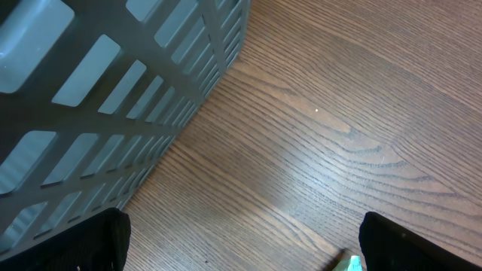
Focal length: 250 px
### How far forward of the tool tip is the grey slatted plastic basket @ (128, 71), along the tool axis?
44 millimeters from the fingertips.

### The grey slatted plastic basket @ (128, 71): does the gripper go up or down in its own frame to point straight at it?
Shift up.

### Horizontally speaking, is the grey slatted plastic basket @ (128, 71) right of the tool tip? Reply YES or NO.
NO.

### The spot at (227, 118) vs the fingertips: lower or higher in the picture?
The spot at (227, 118) is higher in the picture.

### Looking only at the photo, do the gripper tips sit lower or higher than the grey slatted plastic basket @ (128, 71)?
In the photo, the gripper tips appear lower than the grey slatted plastic basket @ (128, 71).

